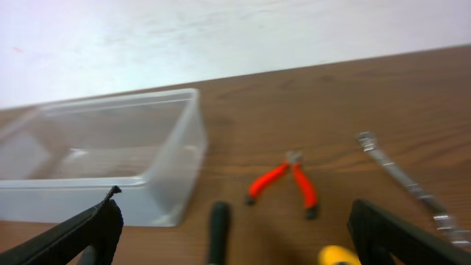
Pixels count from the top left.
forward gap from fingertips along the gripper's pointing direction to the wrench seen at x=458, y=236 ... 9 centimetres
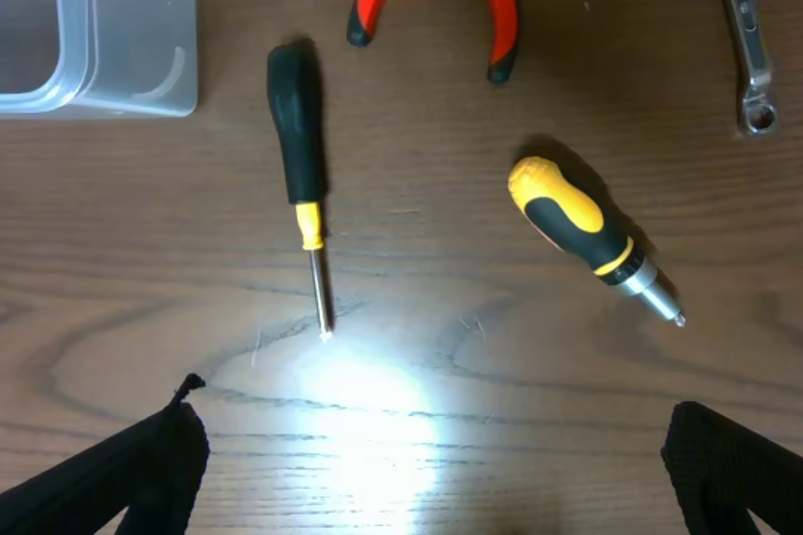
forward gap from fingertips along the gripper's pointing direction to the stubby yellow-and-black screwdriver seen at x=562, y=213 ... 14 centimetres
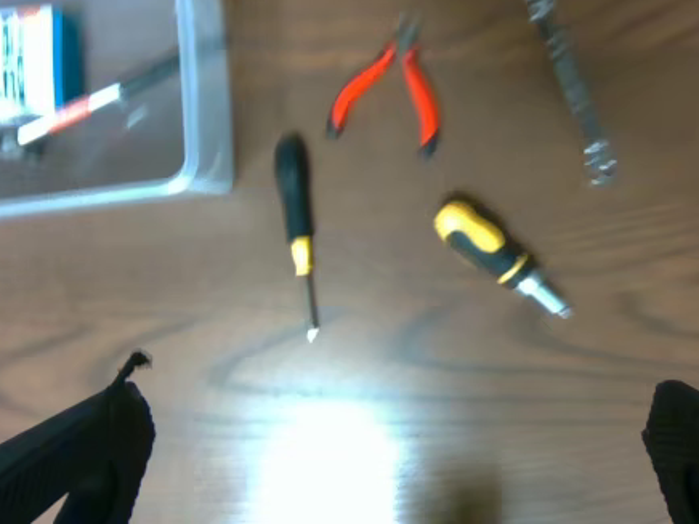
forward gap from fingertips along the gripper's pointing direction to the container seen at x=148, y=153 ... 32 centimetres
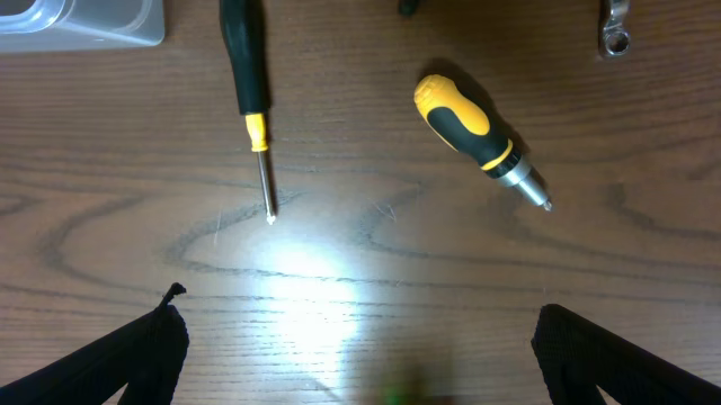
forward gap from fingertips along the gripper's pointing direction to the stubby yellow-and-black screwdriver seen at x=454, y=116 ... 14 centimetres
